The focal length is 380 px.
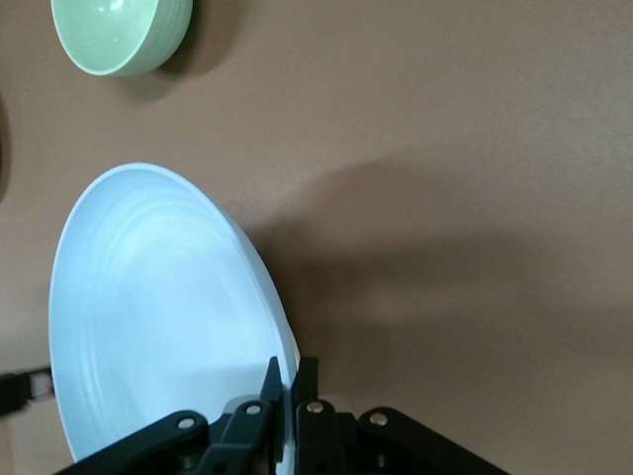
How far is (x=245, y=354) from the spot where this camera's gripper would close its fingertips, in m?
0.038

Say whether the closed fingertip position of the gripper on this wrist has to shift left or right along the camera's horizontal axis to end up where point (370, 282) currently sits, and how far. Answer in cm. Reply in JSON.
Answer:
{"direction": "right", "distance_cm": 4.6}

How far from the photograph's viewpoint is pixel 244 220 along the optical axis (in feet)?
1.021

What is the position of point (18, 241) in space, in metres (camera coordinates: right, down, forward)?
(-0.394, 0.004, 0.496)

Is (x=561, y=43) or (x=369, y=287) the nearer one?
(x=561, y=43)

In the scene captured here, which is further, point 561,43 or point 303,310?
point 303,310

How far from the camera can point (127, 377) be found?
231 millimetres

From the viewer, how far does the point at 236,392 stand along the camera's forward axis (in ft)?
0.632

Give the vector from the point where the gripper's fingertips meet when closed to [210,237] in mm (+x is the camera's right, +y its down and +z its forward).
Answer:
(-44, -61, 28)

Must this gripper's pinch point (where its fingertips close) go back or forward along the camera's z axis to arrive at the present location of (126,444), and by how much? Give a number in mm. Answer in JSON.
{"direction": "back", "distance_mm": 63}

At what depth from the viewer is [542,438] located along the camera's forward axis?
0.223 m

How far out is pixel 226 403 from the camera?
19.4 centimetres

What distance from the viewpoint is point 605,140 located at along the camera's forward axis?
0.195m

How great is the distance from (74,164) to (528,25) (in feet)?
1.432

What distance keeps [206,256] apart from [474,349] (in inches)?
6.71

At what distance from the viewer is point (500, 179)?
22.0 cm

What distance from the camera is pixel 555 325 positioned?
0.703 feet

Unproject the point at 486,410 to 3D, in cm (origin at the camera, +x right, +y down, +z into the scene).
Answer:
(10.4, 10.7, 23.7)

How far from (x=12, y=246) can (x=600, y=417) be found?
642 millimetres

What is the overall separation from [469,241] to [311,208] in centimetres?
11.2

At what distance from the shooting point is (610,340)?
203 millimetres

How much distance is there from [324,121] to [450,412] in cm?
21.3

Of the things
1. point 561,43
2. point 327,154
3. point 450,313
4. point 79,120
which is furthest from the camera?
point 79,120

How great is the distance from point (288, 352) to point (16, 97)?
20.58 inches

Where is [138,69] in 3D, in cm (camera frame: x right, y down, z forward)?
(-14.1, -13.2, 29.6)

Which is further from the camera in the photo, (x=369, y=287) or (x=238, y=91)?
(x=238, y=91)

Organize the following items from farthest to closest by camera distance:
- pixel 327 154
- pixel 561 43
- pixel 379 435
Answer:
pixel 327 154 → pixel 561 43 → pixel 379 435
